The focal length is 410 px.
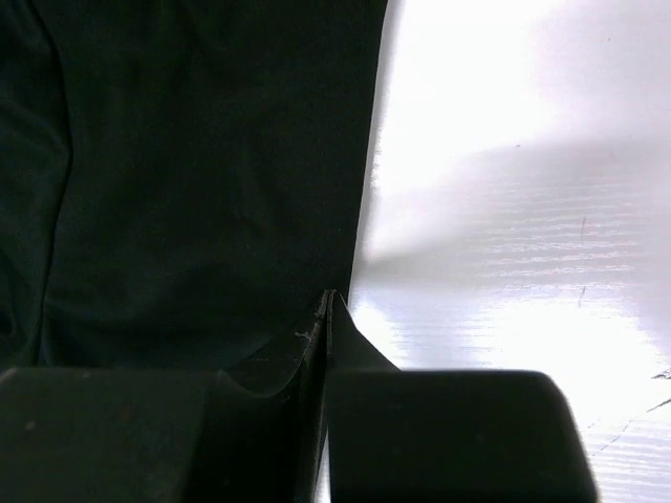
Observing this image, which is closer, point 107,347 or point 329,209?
point 329,209

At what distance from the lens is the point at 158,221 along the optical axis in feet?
0.557

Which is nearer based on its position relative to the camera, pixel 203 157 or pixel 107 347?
pixel 203 157

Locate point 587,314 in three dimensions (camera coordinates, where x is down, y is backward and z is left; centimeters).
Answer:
(2.5, -15.5, -9.2)

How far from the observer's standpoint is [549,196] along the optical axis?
0.481 ft

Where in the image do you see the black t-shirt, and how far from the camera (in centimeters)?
[198,168], 16.3 centimeters

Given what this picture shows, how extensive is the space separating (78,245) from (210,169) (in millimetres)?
70

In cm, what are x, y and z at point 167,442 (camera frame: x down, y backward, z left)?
(1.5, -3.1, 1.3)

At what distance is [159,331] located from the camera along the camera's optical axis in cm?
18.0

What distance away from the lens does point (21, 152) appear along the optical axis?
173mm

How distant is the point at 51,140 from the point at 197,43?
2.99 inches

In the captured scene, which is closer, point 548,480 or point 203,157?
point 548,480

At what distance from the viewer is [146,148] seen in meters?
0.163

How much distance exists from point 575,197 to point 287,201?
0.105 m

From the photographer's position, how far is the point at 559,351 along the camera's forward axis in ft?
0.528

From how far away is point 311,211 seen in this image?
159mm

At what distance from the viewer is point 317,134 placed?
0.153m

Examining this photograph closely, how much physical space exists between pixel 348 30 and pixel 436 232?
0.257 feet
